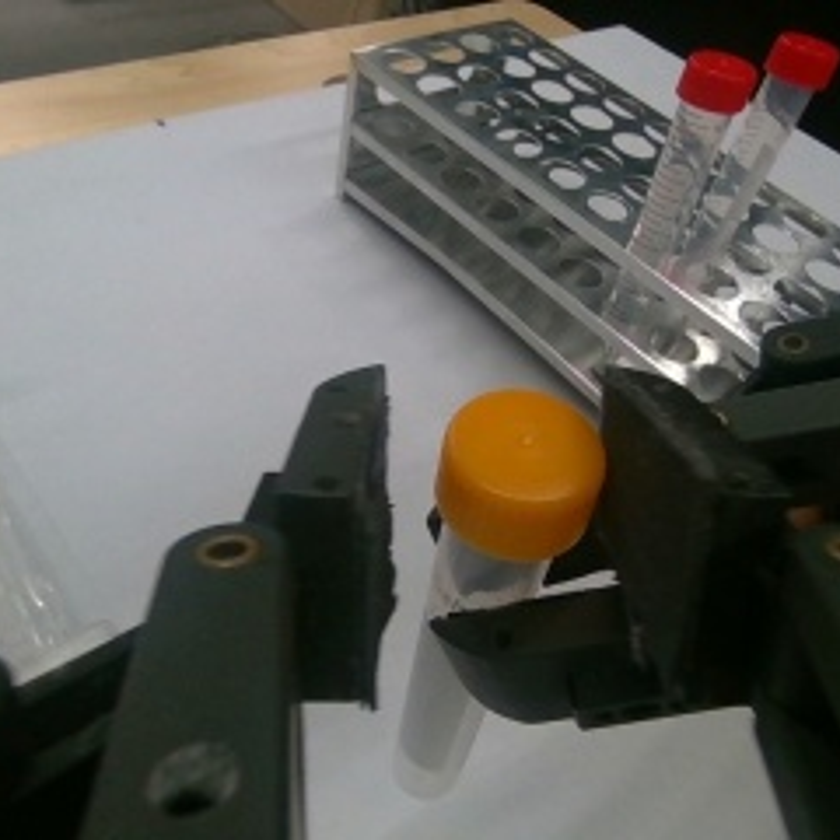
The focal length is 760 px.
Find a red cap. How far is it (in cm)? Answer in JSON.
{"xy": [719, 82], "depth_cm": 22.1}
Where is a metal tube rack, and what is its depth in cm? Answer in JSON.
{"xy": [502, 145], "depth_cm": 29.6}
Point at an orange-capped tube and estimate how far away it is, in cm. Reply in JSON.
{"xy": [523, 446], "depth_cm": 9.7}
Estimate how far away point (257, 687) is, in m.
0.06
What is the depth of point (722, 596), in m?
0.07
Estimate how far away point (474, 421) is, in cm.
9.9
